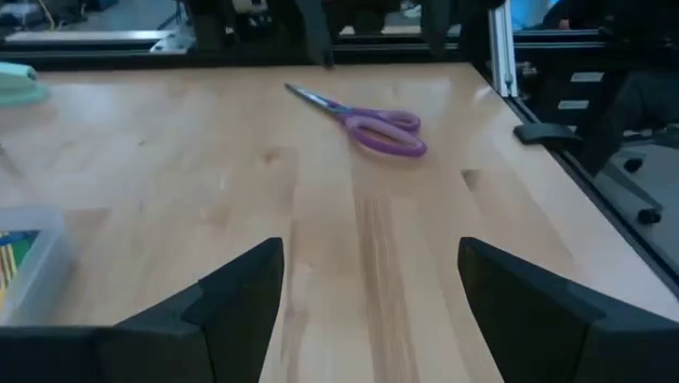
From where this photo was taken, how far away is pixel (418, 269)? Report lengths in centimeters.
22.2

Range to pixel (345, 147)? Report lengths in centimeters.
33.0

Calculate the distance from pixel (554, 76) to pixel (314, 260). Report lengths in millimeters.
478

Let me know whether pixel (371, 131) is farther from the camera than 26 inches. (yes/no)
No.

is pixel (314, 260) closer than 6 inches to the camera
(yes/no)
No.

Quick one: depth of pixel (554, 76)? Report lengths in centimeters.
50.4

